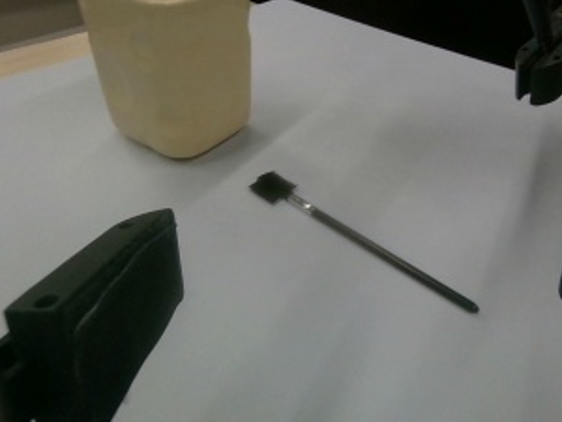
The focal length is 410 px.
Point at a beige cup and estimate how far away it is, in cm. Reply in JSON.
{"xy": [165, 17], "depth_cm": 21.9}
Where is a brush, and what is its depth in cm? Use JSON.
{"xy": [272, 188], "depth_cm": 27.8}
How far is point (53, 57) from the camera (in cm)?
41.5
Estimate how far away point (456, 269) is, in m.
0.245
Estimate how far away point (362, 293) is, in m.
0.223
